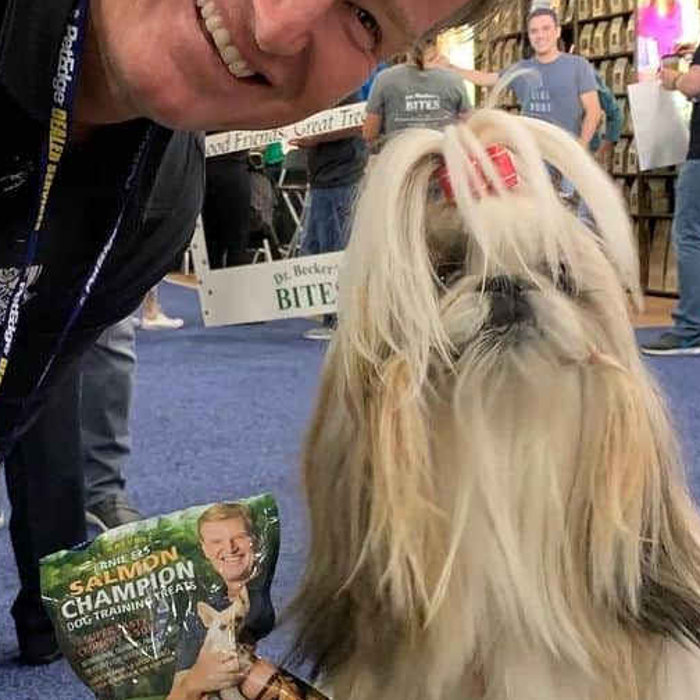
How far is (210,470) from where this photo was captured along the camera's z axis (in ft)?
13.3

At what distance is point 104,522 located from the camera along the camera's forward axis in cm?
303

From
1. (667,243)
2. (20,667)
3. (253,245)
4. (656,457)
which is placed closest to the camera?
(656,457)

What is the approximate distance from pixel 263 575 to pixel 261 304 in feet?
4.92

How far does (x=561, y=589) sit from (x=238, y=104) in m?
0.46

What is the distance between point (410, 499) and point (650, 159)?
250 inches

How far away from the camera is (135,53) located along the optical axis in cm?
99

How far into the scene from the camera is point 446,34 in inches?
48.7

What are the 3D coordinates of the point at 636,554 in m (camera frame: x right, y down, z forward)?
(0.23, 0.16, 1.13)

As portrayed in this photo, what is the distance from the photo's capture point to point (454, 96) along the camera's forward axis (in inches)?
97.2

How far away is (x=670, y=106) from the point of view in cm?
718

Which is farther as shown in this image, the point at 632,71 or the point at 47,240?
the point at 632,71

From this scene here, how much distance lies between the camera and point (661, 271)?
9.17 metres

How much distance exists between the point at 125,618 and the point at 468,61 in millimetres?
7261

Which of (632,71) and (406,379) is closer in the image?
(406,379)

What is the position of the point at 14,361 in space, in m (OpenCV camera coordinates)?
(-0.31, 0.01, 1.28)

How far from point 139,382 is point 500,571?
4.70 meters

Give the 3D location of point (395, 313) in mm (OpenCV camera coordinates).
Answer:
(36, -30, 1128)

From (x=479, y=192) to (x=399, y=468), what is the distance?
0.24 metres

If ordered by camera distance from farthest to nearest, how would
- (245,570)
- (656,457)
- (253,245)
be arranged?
1. (253,245)
2. (656,457)
3. (245,570)

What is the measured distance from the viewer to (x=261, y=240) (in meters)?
6.45

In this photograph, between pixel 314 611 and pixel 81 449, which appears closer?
pixel 314 611

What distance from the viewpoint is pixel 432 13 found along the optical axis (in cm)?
104
